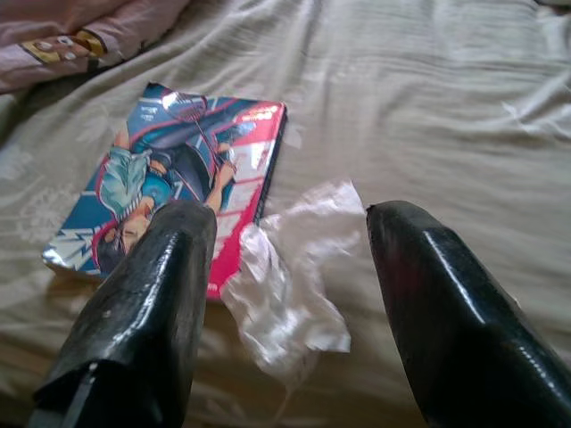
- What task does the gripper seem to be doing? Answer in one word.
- Grasping
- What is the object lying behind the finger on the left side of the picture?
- It is a thick book or comic with an illustrated cover.
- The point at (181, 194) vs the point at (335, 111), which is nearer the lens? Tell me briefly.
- It looks like the point at (181, 194) is nearer.
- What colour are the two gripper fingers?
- The gripper fingers are black.
